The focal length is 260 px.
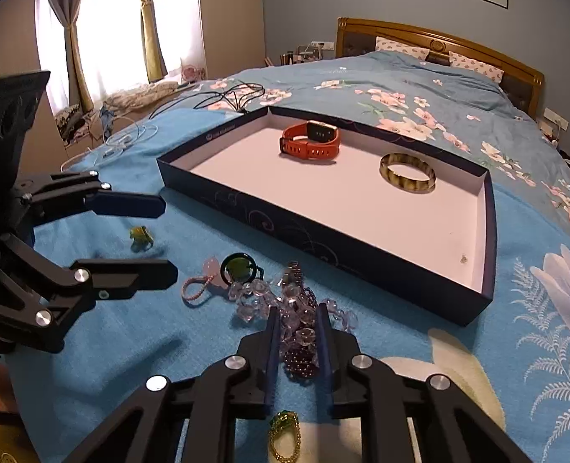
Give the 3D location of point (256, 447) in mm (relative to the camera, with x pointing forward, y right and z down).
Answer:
(88, -15, 99)

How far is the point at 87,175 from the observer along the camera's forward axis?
0.150 metres

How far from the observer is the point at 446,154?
231 millimetres

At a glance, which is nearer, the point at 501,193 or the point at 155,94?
the point at 501,193

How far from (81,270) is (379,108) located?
0.618 m

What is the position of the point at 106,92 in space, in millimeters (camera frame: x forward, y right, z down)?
(1684, -1639, -1311)

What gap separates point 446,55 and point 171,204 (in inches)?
84.67

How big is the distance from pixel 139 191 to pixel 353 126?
25.5 cm

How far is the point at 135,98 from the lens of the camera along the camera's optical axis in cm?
166.3

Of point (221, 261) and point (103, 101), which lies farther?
point (103, 101)

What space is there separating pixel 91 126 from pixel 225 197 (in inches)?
80.89

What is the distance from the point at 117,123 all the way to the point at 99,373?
2187 millimetres

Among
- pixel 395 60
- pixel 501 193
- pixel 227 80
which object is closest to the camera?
pixel 501 193

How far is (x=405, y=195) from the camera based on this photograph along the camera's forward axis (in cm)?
21.8

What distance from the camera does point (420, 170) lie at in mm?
250

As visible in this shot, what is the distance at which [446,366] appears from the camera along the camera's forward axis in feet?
0.352

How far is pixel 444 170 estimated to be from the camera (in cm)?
23.7

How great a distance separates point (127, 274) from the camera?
10.4cm

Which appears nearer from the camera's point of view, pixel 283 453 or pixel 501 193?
pixel 283 453

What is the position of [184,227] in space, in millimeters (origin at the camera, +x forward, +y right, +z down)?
(200, -82, -4)

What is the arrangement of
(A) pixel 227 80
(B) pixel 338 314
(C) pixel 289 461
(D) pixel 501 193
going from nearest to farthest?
(C) pixel 289 461, (B) pixel 338 314, (D) pixel 501 193, (A) pixel 227 80

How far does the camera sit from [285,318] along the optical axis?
4.74 inches

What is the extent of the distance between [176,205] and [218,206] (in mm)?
49
